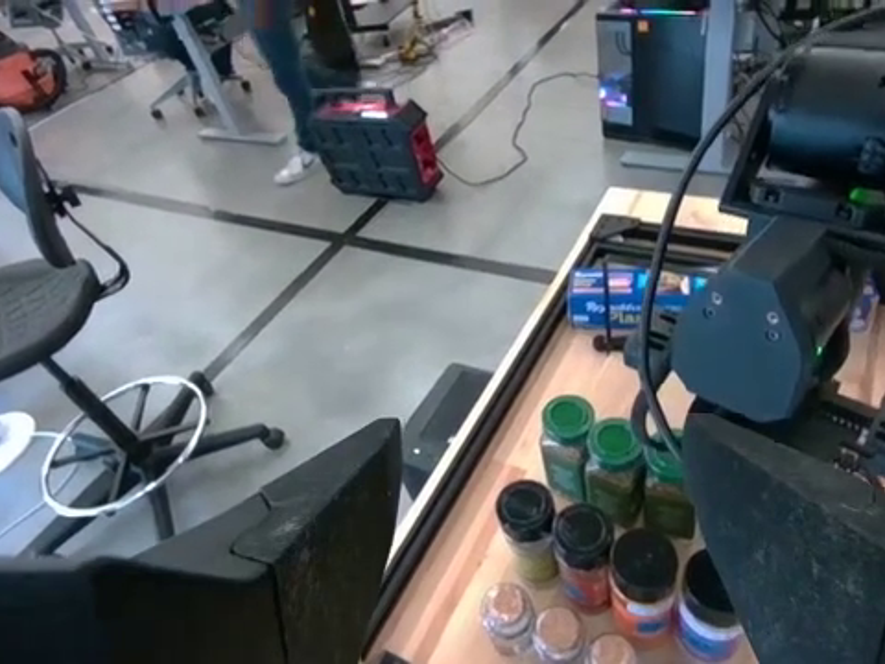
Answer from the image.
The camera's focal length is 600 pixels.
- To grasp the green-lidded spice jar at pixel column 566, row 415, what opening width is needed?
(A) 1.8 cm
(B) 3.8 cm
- (B)
